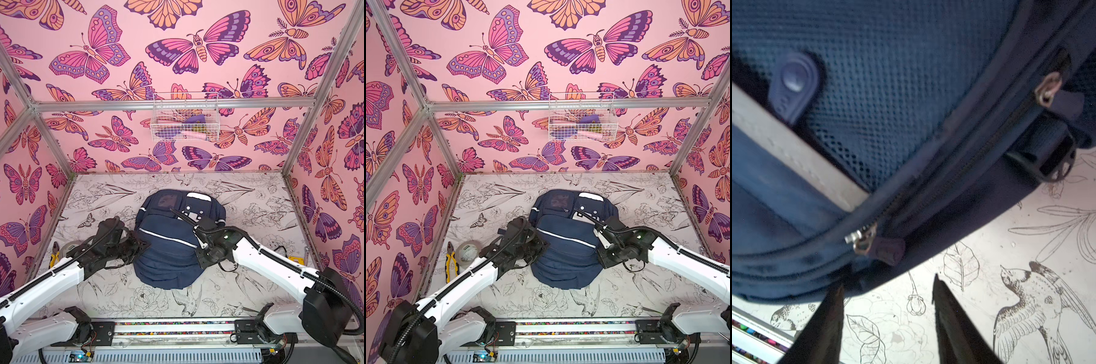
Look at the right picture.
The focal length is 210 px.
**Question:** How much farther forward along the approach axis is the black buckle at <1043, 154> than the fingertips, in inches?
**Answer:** 1.7

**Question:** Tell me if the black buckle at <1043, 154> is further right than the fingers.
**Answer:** Yes.

